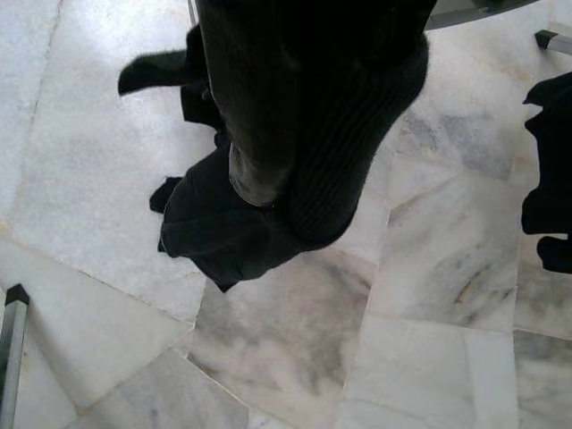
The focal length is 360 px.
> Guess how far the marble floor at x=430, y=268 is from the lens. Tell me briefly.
Maybe 71.1 cm.
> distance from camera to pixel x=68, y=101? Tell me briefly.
Its depth is about 56.6 cm.
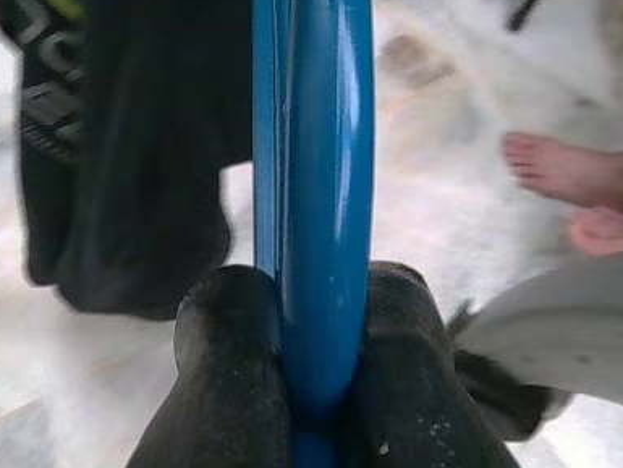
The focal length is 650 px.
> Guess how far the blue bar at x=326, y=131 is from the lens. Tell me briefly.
Maybe 6.7 cm.
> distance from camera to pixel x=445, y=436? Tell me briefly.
Its depth is about 6.1 cm.
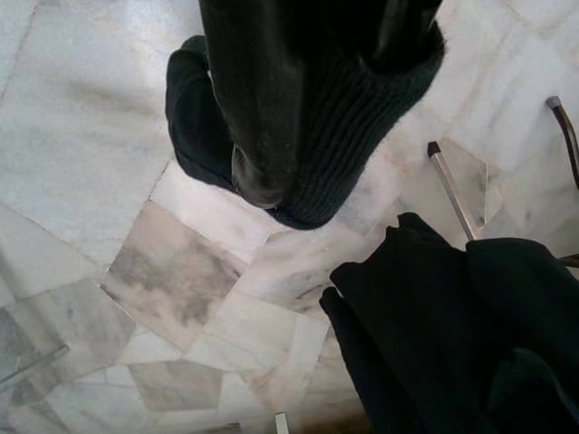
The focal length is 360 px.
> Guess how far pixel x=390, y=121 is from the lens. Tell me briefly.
Maybe 7.2 cm.
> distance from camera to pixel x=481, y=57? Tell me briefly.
Its depth is about 83.4 cm.
